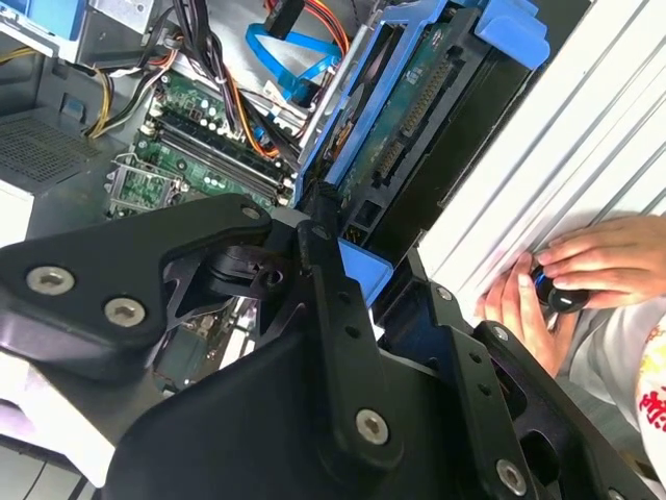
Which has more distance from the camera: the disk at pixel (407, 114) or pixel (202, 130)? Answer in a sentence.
Depth comparison of pixel (202, 130) and the disk at pixel (407, 114): the farther is pixel (202, 130).

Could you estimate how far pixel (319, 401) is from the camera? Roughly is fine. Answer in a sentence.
The estimated depth of pixel (319, 401) from the camera is 67 mm.

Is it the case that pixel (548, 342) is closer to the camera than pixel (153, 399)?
no

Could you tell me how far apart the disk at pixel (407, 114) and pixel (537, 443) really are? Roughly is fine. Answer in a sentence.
The Euclidean distance from the disk at pixel (407, 114) to pixel (537, 443) measures 89 mm.

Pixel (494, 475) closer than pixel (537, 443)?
yes

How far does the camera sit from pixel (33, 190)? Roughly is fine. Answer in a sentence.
From the viewpoint of this photo, pixel (33, 190) is 305 mm away.

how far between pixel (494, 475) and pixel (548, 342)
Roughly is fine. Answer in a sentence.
The distance from pixel (494, 475) to pixel (548, 342) is 466 mm.

